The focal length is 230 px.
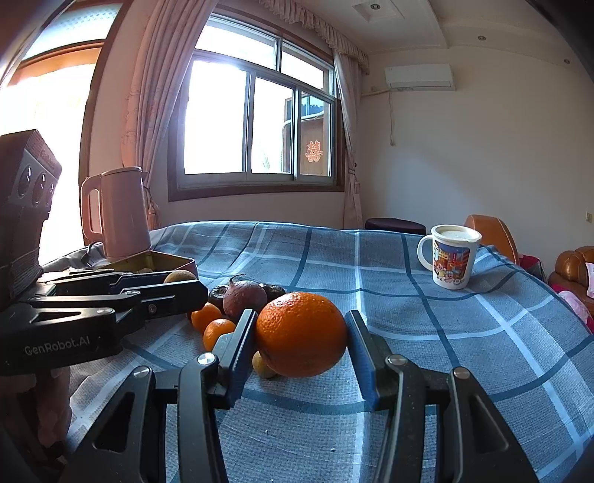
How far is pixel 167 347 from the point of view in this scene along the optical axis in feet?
0.63

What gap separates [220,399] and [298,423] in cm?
10.1

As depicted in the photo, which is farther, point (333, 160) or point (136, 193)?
point (333, 160)

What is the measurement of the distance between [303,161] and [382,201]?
102.8 centimetres

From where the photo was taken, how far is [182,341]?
20.7cm

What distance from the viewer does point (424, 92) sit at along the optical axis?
1.71m

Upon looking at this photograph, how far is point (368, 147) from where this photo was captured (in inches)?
93.31

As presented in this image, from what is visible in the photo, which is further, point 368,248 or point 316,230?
point 316,230

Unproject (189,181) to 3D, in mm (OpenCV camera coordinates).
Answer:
(-678, -457, 1239)

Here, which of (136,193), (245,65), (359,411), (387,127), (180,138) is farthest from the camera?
(387,127)

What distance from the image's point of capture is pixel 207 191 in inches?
51.27

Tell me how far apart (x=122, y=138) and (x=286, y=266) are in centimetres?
114.2

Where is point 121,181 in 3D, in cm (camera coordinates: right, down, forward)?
(-42.0, -17.6, 39.4)

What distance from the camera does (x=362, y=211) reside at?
2638 mm

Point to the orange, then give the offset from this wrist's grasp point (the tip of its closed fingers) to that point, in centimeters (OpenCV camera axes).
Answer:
(302, 339), offset (0.0, -0.1, -3.5)

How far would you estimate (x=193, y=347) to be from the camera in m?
0.20

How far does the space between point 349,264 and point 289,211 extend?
1518 millimetres

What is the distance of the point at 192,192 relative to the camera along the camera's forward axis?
48.23 inches
